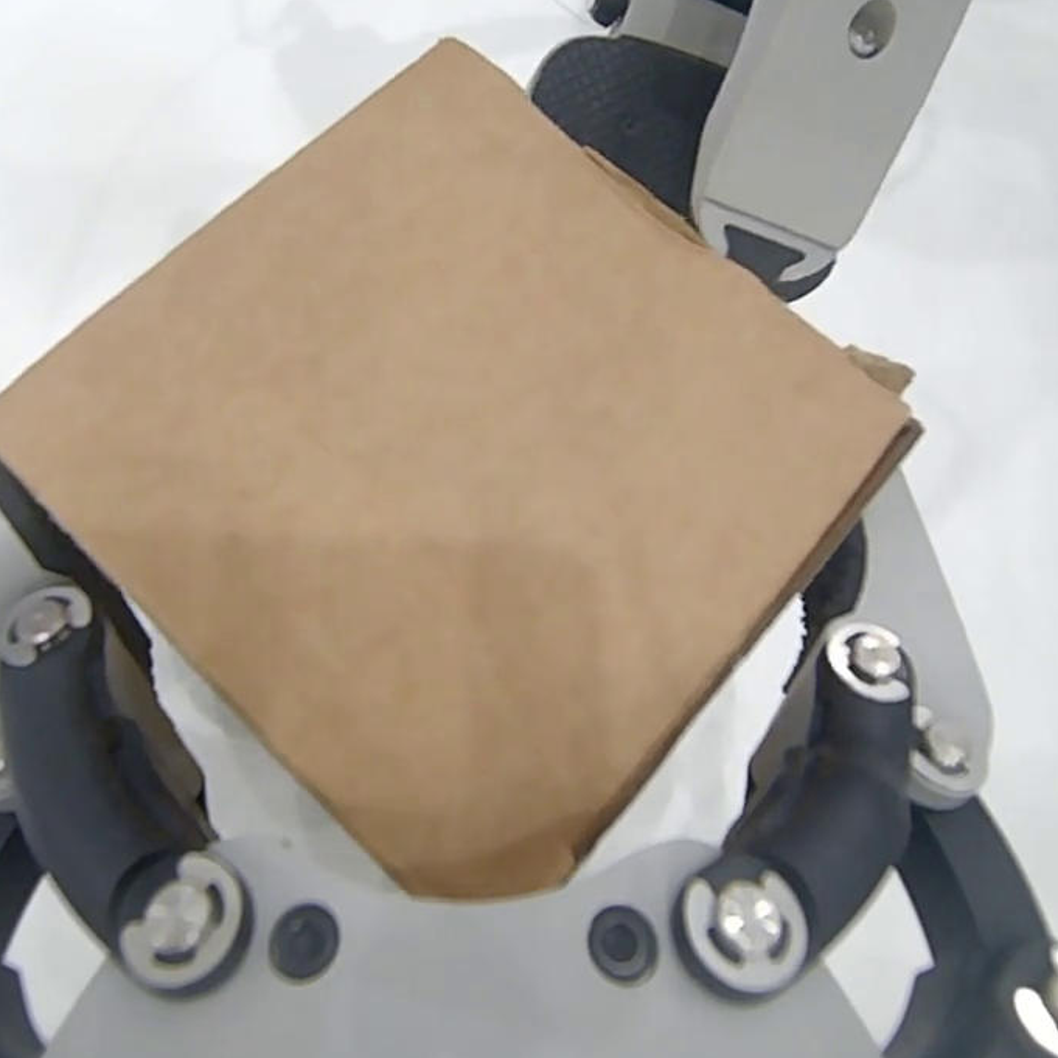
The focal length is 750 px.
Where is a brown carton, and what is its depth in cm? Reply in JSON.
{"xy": [460, 465], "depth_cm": 8.4}
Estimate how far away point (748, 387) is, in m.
0.09
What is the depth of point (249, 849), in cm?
6.2
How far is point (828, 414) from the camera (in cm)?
9.1
